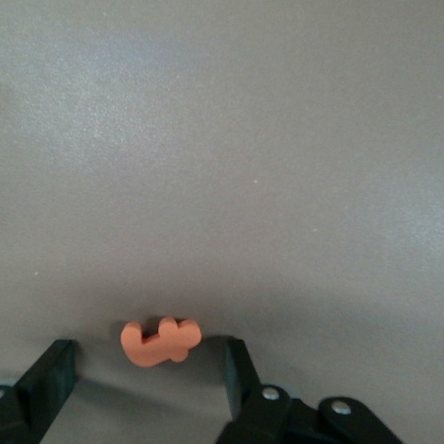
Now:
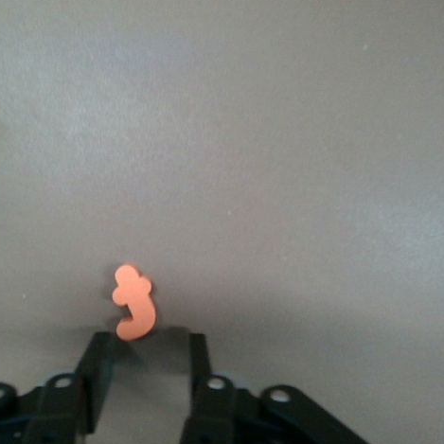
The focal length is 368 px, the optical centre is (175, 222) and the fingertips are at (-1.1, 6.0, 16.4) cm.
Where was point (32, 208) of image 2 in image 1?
[43, 179]
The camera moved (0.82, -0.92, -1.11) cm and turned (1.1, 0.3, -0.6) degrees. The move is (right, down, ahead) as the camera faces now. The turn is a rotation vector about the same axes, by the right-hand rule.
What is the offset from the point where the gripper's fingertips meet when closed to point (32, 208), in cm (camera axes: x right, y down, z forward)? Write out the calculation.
In image 1: (43, 179)
Lens distortion: small
Corrected for the turn = (43, 179) rotated by (-1.1, -0.3, 0.6) degrees = (42, 185)
Parallax in y = 185 - 208 = -23 px
Pixels from centre = 185 - 222 = -37 px
Depth = (focal length * move down - pixels from centre * move ahead) / parallax = (368 * (-0.92) - (-37) * (-1.11)) / (-23) = (-338.56 - 41.07) / (-23) = -379.63 / (-23) = 16.5 cm
Right of the camera = (x - centre x) * depth / focal length = (32 - 175) * 16.5 / 368 = -6.4 cm
Down from the camera = (y - centre y) * depth / focal length = (208 - 222) * 16.5 / 368 = -0.6 cm
Offset = (right, down, depth) - fingertips = (-6.4, -0.6, 16.5) - (-1.1, 6.0, 16.4) = (-5.3, -6.6, 0.1) cm
Between the fingers? no
